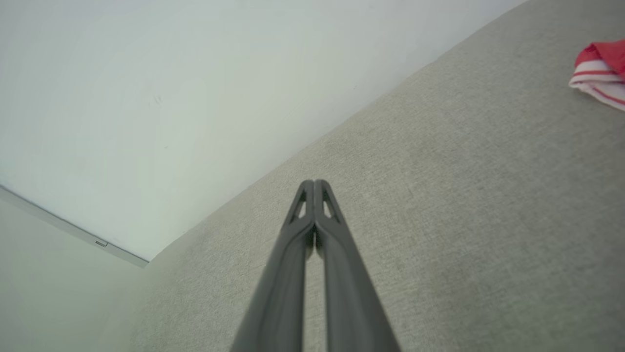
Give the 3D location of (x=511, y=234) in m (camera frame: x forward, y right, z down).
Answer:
(0.142, 0.122, 0.037)

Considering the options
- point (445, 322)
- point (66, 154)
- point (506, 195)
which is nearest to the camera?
point (445, 322)

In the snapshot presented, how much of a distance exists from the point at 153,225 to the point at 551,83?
102.4cm

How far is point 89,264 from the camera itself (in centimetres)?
81.9

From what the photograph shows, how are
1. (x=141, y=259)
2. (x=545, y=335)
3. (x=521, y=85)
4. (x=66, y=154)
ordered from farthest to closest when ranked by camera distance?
(x=141, y=259)
(x=66, y=154)
(x=521, y=85)
(x=545, y=335)

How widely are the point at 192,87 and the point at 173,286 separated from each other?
423mm

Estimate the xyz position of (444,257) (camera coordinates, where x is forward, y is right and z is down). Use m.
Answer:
(0.158, 0.089, 0.056)

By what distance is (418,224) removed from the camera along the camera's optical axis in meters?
0.184

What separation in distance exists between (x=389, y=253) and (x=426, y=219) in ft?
0.127

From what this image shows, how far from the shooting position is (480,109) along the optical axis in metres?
0.221

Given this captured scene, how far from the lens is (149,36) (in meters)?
0.490

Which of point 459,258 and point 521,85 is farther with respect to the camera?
point 521,85

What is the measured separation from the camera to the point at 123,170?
691 millimetres

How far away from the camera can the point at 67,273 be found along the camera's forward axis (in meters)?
0.760

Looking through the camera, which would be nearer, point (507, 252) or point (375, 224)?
point (507, 252)

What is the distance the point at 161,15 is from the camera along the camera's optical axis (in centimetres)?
46.8

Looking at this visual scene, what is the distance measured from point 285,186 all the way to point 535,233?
0.298 meters

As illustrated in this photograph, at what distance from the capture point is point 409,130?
10.58 inches

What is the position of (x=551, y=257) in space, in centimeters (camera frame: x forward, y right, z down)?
(12.4, 13.1, 4.6)

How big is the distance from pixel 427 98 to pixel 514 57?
90 millimetres

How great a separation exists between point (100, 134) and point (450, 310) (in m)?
0.830

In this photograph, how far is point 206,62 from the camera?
0.520 m

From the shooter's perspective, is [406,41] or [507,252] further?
[406,41]
